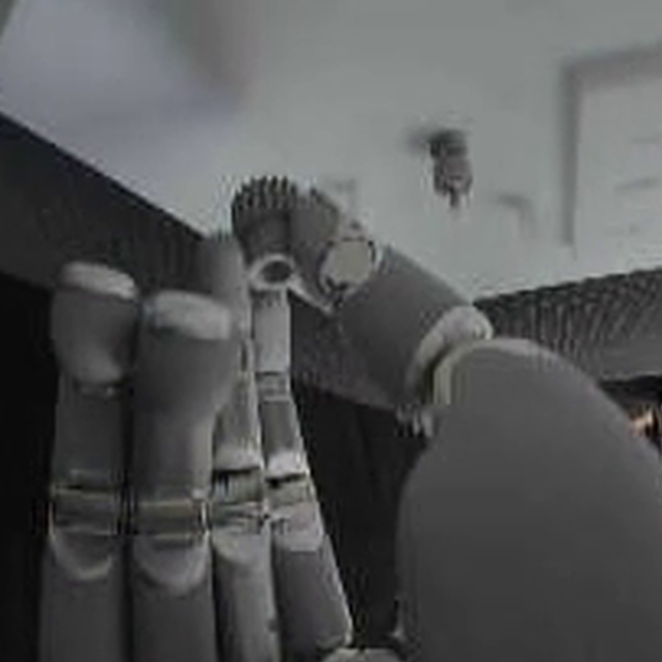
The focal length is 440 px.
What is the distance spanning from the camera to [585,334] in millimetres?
366

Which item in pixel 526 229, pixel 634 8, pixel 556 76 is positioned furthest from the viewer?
pixel 526 229

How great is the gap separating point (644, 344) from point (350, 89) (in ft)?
1.378

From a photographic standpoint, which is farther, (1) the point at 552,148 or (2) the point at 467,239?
(2) the point at 467,239

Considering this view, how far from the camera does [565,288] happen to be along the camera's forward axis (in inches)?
10.80

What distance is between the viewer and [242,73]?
12.3 cm

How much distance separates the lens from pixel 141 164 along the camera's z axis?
6.10 inches

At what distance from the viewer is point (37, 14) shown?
0.092 meters

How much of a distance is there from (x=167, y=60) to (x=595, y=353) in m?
0.465

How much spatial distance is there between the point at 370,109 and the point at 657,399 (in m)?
1.339

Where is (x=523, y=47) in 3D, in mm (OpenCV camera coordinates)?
(53, -66, 110)

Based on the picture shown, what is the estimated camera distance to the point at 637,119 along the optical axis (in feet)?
0.394

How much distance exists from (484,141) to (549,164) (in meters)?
0.031

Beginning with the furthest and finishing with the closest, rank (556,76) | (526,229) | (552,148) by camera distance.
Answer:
(526,229), (552,148), (556,76)

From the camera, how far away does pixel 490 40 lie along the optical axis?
11.0 centimetres

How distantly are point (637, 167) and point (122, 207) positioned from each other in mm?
215

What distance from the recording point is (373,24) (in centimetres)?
10.8

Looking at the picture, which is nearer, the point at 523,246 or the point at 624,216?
the point at 624,216

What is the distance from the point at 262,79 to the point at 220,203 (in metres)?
0.066

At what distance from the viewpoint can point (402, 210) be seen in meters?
0.192

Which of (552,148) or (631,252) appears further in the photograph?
(631,252)

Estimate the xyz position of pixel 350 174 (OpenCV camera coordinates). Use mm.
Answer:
(7, -49, 169)

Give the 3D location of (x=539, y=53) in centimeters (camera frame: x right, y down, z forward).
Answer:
(5.9, -6.6, 11.1)
